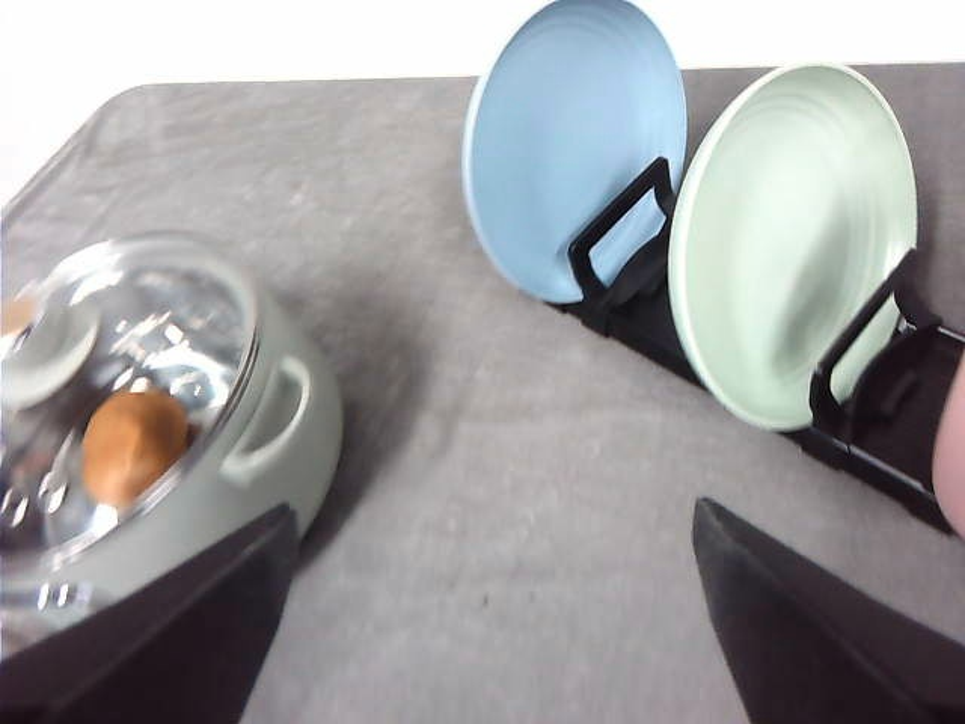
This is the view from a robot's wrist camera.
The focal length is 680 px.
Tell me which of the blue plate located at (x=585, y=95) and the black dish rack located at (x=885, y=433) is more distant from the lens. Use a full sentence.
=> Between the blue plate located at (x=585, y=95) and the black dish rack located at (x=885, y=433), the one lying at greater depth is the blue plate.
